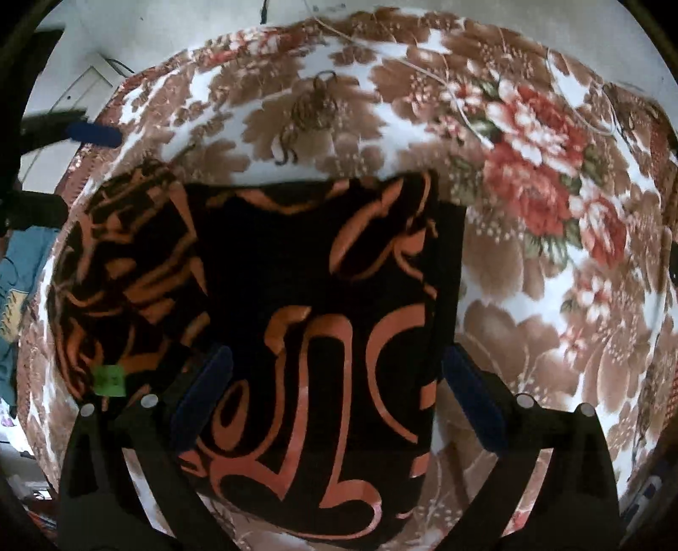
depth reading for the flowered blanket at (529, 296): 20.9 cm
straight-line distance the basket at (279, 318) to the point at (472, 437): Not visible
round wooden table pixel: No round wooden table visible
